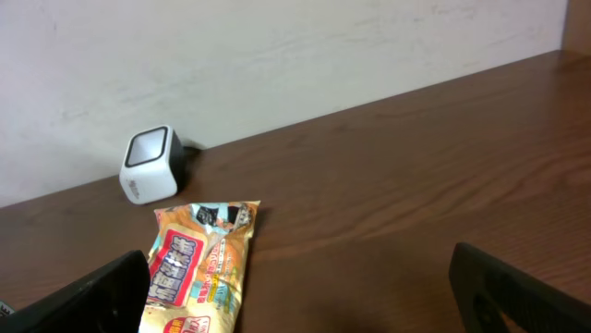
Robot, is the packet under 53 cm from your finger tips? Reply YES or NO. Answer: YES
